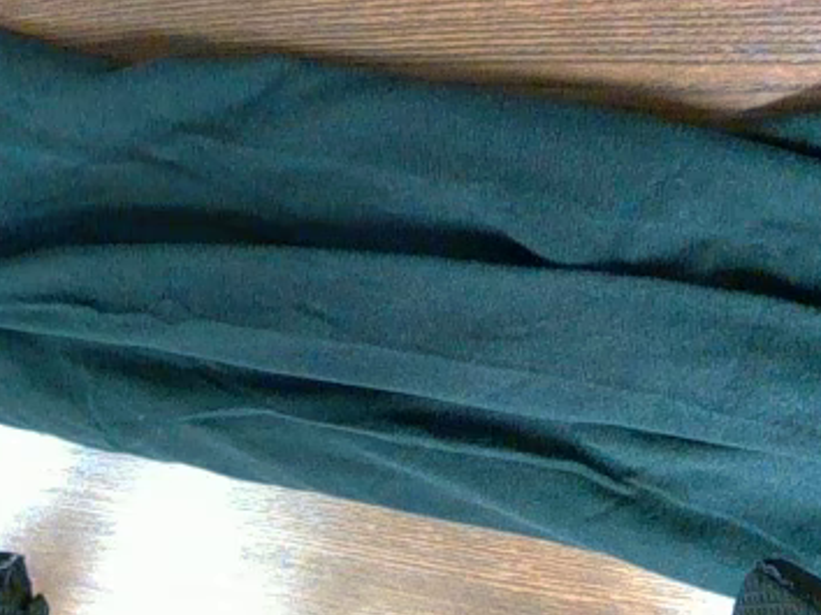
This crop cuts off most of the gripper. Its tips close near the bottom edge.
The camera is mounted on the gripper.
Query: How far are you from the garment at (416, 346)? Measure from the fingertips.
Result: 184 millimetres
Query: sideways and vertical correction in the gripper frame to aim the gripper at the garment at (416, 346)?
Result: right 10 millimetres, down 53 millimetres
